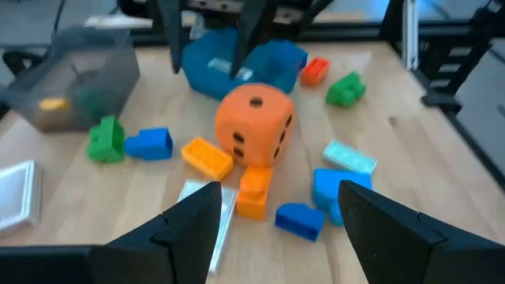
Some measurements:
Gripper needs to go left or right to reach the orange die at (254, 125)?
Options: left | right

left

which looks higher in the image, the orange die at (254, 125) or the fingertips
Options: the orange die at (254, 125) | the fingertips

the orange die at (254, 125)

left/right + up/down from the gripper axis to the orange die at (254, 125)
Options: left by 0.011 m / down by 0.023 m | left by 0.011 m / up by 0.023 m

left by 0.011 m / down by 0.023 m

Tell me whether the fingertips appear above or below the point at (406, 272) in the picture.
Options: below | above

above

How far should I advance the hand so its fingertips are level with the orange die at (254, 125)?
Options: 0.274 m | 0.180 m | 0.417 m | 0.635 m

0.180 m

